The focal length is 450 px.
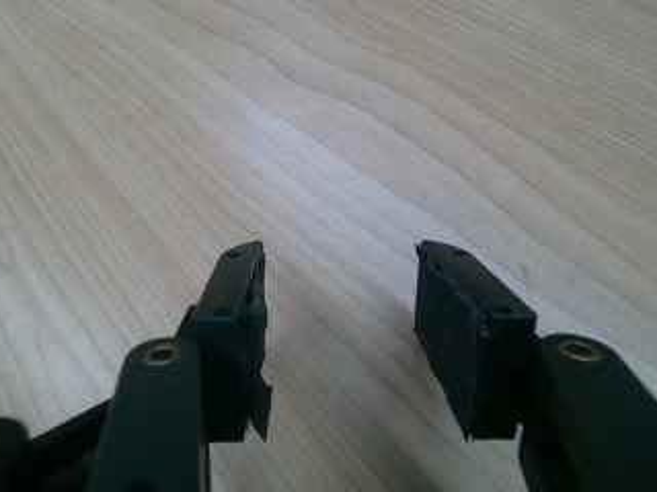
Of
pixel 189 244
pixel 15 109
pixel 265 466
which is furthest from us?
pixel 15 109

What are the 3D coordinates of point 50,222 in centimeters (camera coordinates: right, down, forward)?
(-8.5, -0.7, 13.1)

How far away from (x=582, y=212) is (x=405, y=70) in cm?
7.3

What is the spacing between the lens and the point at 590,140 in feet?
0.465

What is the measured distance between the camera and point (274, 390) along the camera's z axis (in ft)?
0.357

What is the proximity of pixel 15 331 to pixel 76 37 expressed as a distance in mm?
118

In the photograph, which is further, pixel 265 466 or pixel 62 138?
pixel 62 138

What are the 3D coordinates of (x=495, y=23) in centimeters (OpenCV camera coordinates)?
(6.1, -8.2, 16.6)

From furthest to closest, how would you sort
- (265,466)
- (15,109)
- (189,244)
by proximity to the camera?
(15,109)
(189,244)
(265,466)

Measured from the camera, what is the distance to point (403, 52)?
161mm

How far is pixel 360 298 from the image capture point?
0.120 m

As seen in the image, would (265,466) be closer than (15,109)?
Yes

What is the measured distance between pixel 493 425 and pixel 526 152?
0.095 meters

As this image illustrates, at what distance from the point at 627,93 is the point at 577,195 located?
0.046 m

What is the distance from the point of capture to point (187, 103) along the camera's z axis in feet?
0.497

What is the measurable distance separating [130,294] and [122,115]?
6.7 centimetres

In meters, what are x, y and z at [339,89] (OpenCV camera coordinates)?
(0.004, -0.054, 0.153)

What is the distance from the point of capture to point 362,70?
0.514 ft

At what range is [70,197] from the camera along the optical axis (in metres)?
0.135

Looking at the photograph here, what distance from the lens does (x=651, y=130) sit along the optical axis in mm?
143

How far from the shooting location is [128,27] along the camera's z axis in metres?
0.170

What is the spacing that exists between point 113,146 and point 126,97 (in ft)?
0.072

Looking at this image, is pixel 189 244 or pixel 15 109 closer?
pixel 189 244
